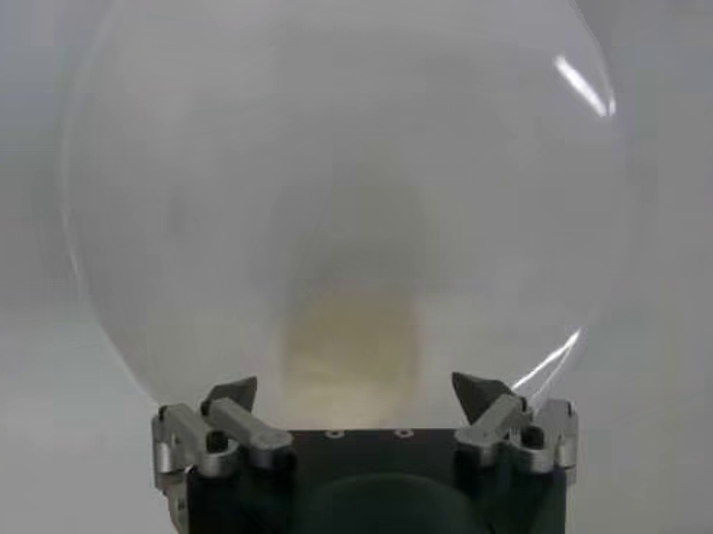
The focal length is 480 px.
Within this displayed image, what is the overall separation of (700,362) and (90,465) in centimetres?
41.8

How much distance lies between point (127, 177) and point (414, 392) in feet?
0.671

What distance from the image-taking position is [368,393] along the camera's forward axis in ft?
0.950

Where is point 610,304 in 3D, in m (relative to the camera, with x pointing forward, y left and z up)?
(0.333, -0.173, -0.025)

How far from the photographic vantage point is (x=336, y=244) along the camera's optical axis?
0.276m

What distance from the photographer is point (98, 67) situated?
218 mm

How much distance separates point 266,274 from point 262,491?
0.145 meters

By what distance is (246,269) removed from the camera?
0.263 metres

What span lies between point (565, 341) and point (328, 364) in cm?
16.3

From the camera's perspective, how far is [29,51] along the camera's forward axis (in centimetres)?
22.7

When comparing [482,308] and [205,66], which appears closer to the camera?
[205,66]

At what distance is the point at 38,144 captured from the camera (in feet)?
0.762

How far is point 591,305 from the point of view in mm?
326

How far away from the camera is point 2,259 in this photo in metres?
0.233

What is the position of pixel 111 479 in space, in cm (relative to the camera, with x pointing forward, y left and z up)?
(25.9, 13.8, -12.0)

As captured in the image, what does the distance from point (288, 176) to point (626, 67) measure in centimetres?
23.3

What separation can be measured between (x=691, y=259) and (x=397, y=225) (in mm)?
225

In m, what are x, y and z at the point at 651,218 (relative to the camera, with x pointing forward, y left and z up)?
(0.335, -0.202, 0.033)

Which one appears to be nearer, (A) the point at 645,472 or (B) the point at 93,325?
(B) the point at 93,325

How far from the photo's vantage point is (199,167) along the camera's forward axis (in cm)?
24.8

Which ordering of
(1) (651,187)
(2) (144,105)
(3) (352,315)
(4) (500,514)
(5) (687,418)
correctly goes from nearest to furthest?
(4) (500,514), (2) (144,105), (3) (352,315), (1) (651,187), (5) (687,418)

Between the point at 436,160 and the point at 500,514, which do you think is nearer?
the point at 500,514

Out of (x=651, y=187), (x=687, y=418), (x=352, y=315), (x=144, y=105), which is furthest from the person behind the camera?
(x=687, y=418)
